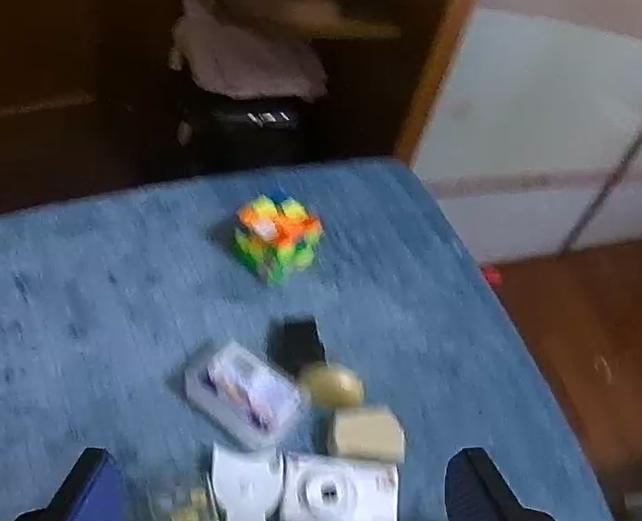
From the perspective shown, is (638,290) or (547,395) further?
(638,290)

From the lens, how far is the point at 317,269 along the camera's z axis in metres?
0.543

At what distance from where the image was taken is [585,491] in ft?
1.460

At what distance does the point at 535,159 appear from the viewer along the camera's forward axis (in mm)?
1206

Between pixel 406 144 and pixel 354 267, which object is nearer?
pixel 354 267

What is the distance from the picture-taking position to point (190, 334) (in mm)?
469

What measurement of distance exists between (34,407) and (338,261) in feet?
1.030

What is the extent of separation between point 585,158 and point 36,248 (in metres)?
1.240

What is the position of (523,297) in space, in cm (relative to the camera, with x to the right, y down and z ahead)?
(57.3, 9.5, 150.4)

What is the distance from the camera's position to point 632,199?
1549mm

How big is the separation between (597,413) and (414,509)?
3.716 feet

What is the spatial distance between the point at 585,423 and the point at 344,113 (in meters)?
0.965

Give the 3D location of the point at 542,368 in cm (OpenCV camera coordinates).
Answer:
(58.3, 26.9, 136.1)

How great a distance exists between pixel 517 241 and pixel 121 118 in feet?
3.761

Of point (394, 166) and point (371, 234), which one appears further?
point (394, 166)

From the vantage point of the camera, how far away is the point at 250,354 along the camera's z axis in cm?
43.3

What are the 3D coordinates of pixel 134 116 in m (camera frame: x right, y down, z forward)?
(-0.512, -0.411, 1.469)

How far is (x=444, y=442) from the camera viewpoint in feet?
1.484

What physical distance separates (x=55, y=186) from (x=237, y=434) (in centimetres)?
125.0

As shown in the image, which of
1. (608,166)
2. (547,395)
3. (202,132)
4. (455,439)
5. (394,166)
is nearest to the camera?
(455,439)

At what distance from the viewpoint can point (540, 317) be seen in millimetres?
1473

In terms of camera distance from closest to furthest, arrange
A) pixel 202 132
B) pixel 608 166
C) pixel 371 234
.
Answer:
1. pixel 371 234
2. pixel 202 132
3. pixel 608 166

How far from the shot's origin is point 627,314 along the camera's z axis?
61.69 inches
